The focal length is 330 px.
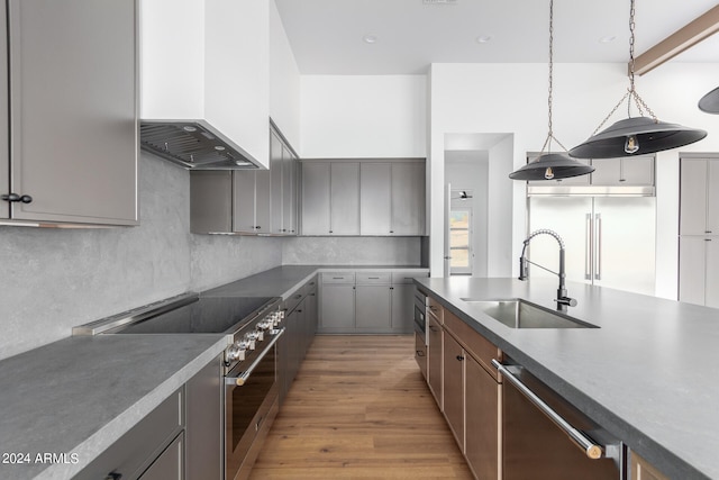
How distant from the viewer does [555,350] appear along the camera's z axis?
3.68ft

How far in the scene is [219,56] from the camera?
1.54 metres

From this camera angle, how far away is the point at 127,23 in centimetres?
127

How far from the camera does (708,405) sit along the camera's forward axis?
75cm

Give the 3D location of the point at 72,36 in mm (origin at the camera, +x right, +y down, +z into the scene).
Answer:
(-872, -618, 1005)

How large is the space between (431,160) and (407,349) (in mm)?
2449

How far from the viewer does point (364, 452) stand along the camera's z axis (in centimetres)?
204

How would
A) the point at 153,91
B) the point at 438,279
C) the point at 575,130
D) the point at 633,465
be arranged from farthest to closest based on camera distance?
the point at 575,130 → the point at 438,279 → the point at 153,91 → the point at 633,465

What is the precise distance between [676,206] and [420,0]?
4.17m

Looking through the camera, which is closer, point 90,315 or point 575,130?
point 90,315

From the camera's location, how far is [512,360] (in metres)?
1.30

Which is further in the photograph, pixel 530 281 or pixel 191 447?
pixel 530 281

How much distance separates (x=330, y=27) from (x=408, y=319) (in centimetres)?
365

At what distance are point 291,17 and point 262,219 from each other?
2268 mm

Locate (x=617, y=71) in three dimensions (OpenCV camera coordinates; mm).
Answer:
(3426, -2239, 4395)

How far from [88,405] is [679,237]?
605 centimetres

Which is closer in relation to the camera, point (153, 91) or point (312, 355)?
point (153, 91)

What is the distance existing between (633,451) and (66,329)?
6.07ft

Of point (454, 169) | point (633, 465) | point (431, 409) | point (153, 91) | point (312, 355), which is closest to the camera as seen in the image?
point (633, 465)

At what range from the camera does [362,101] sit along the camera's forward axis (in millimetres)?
4801

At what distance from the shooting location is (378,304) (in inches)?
176

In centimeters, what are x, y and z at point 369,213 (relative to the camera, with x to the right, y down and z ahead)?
(14, -39, 475)

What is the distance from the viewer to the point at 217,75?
151 centimetres
